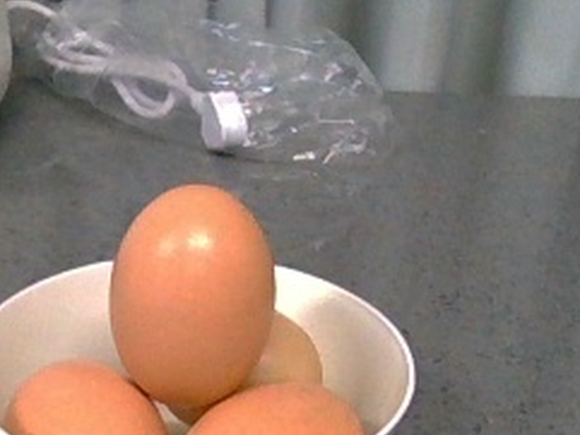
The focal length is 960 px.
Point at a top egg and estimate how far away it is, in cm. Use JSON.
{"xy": [193, 279], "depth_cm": 23.2}
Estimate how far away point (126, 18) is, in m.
0.610
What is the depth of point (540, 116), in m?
0.612
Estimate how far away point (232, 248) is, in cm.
23.4
